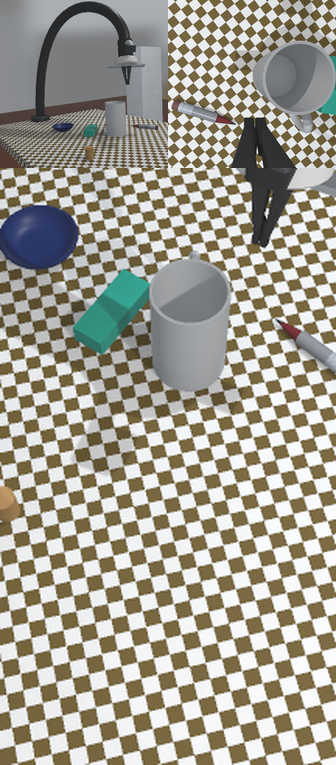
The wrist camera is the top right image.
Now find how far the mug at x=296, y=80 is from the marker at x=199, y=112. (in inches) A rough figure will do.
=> 6 inches
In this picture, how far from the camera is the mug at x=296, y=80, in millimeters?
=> 279 millimeters
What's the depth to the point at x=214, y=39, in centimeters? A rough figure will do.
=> 27 centimeters
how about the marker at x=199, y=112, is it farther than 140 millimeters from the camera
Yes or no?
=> Yes
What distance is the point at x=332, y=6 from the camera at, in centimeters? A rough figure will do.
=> 28 centimeters
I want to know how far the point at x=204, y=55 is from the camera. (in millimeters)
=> 273 millimeters
